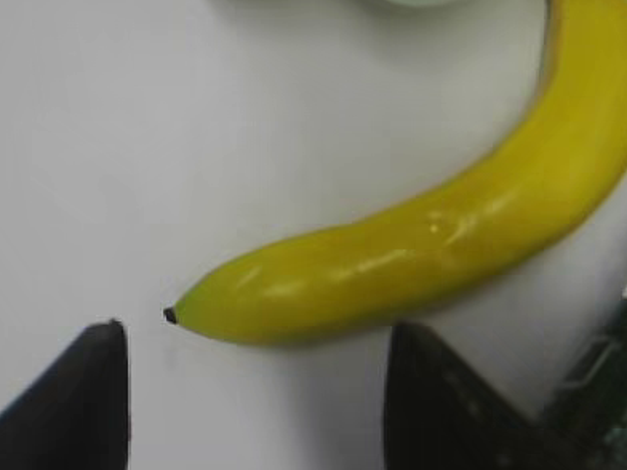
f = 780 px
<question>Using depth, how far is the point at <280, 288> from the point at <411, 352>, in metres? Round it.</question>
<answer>I'd say 0.13 metres.</answer>
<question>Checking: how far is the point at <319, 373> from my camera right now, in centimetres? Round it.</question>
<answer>Close to 26 centimetres.</answer>
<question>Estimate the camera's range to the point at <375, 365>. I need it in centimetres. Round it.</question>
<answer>Somewhere near 26 centimetres.</answer>
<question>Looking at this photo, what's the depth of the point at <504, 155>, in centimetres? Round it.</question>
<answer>The point at <504, 155> sits about 24 centimetres away.</answer>
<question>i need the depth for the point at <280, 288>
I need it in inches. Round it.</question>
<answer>9 inches or so.</answer>
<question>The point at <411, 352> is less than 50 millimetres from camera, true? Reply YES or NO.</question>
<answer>NO.</answer>
